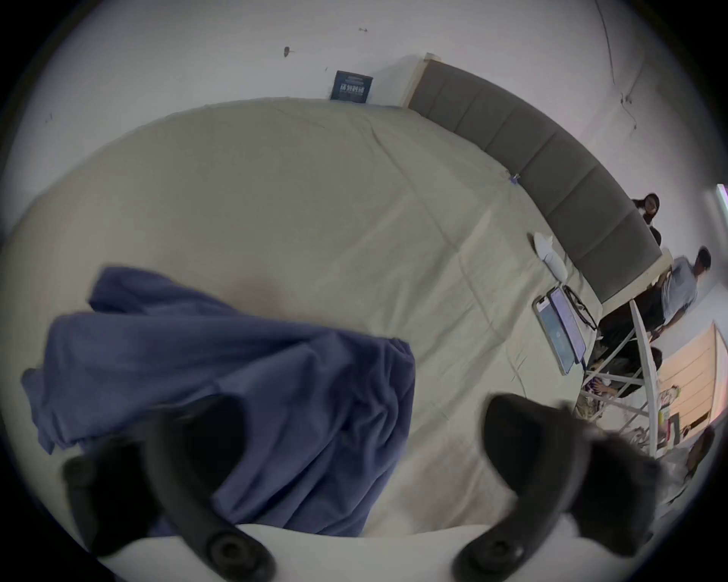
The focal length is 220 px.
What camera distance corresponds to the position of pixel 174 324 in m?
0.122

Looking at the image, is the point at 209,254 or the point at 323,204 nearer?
the point at 209,254

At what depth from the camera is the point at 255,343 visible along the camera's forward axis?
0.481 ft

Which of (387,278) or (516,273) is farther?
(516,273)

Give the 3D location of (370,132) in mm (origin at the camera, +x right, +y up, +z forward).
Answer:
(13, 360, 400)

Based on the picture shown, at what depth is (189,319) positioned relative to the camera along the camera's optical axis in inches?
5.11

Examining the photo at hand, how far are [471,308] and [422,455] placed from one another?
0.512ft

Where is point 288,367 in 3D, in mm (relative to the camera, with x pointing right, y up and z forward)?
(-54, -55, 143)

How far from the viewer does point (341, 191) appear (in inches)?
10.13

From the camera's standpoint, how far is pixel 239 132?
304 mm

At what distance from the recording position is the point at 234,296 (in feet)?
0.523

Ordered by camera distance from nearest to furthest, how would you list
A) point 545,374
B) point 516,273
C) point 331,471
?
point 331,471 < point 545,374 < point 516,273

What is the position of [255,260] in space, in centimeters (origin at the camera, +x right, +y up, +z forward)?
(-9.9, 2.9, 18.1)

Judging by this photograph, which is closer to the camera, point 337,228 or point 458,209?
point 337,228

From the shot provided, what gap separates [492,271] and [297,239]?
0.247 m

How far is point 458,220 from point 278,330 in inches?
11.18

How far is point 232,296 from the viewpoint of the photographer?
15.9cm

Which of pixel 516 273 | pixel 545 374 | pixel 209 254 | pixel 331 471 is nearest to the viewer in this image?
pixel 331 471

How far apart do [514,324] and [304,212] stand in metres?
0.285

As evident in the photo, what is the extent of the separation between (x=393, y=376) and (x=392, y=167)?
323mm

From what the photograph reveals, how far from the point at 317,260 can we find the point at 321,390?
115 millimetres

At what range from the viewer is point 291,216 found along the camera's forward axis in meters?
0.217

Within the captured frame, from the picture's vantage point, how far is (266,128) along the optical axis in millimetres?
326
